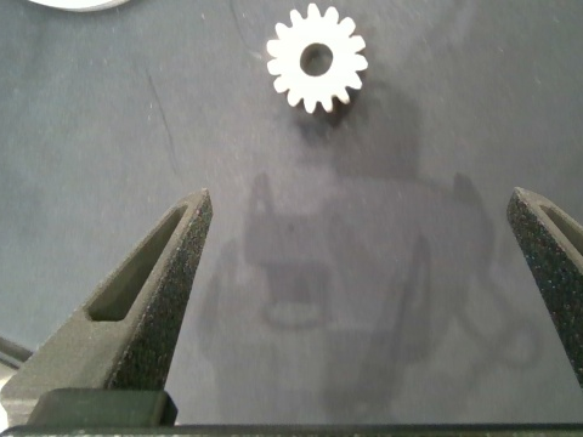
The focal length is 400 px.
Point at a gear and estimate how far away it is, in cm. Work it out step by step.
Location: (316, 35)
Opposite edges: (282, 23), (345, 87)
Apparent size = sqrt((345 - 282)^2 + (87 - 23)^2) = 90 px
Actual size ≈ 3.7 cm
Distance from the camera = focal length * actual size / apparent size = 400 * 3.7 / 90 = 16.4 cm
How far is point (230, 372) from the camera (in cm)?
24.0
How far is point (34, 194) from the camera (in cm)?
22.3
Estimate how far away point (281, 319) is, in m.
0.228
